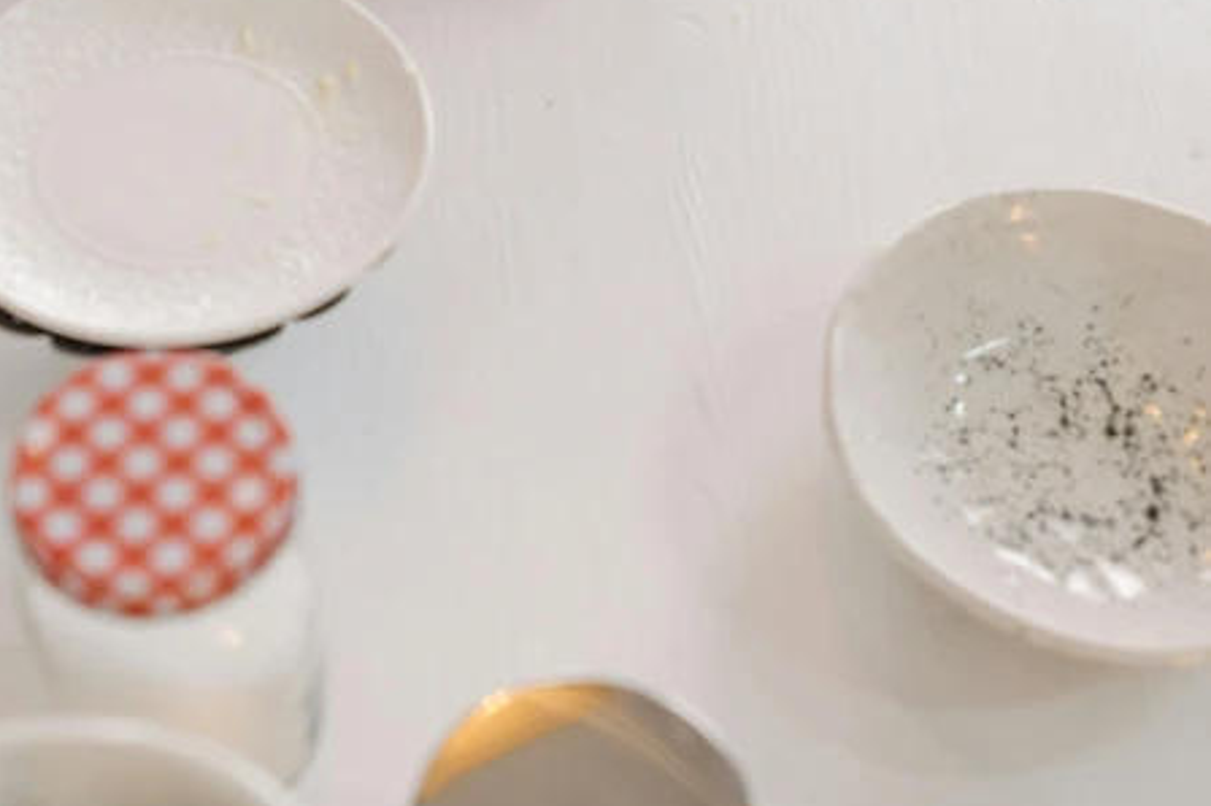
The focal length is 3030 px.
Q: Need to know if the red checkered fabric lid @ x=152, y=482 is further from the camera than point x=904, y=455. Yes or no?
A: no
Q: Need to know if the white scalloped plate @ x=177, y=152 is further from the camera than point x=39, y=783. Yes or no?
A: yes
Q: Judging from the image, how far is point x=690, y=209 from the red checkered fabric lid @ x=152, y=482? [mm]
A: 320
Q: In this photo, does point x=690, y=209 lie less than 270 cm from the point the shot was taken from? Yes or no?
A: yes
